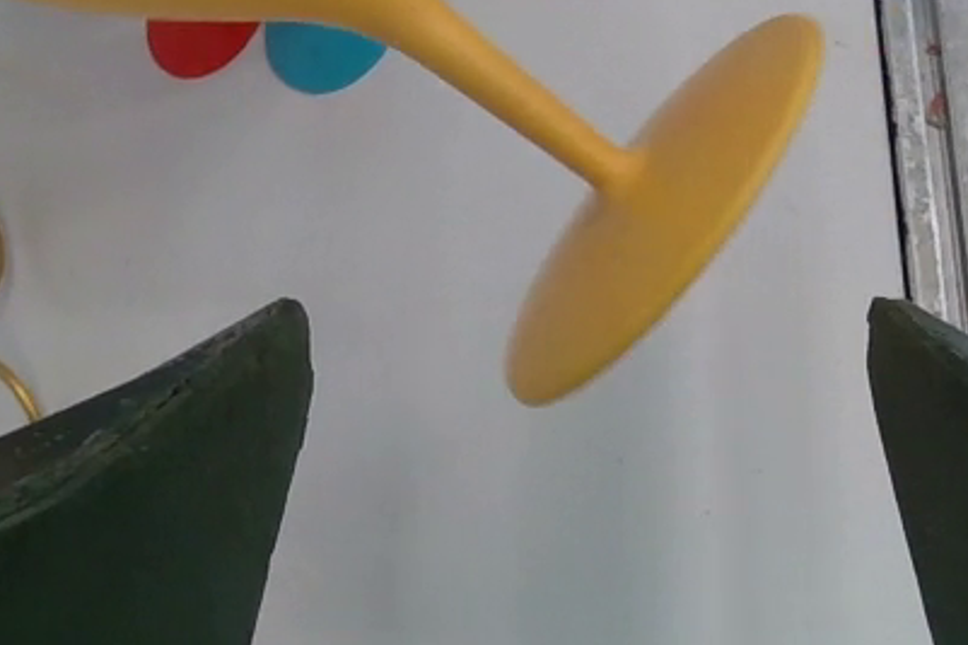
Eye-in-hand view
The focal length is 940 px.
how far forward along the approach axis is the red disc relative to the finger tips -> 271 millimeters
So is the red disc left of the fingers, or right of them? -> left
